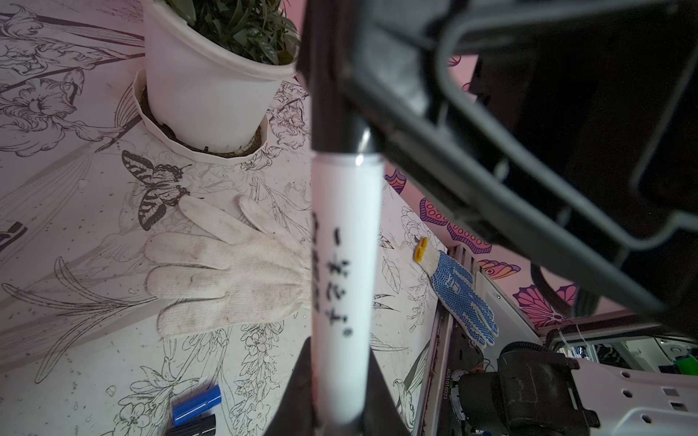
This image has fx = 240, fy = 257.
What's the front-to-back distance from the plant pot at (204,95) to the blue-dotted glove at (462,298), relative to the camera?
Approx. 8.3 inches
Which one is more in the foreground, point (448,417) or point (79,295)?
Point (79,295)
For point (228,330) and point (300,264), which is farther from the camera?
Point (300,264)
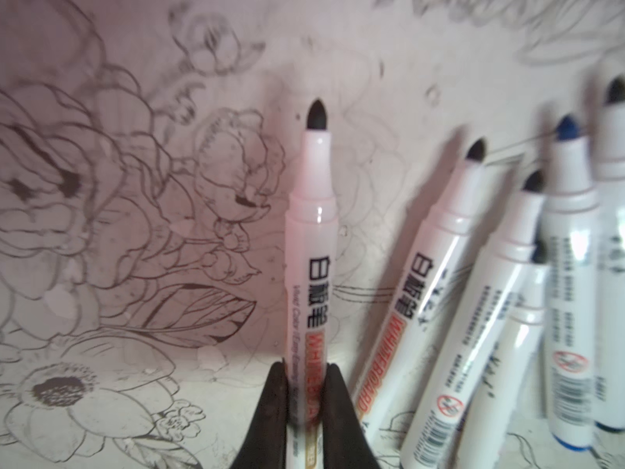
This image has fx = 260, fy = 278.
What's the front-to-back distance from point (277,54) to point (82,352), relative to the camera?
Approx. 1.2 inches
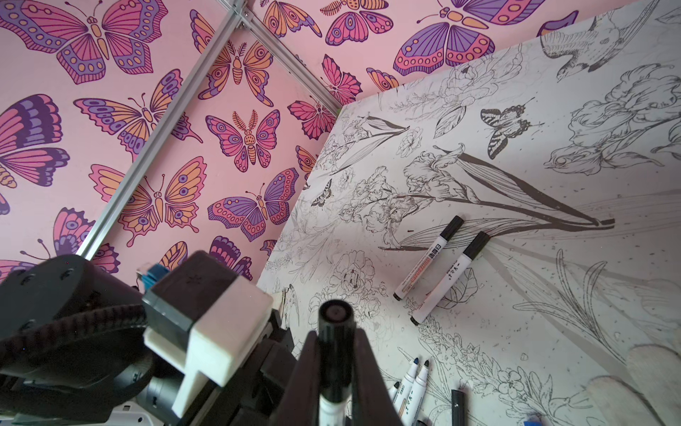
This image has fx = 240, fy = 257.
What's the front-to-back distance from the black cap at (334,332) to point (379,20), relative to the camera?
Approx. 16.3 inches
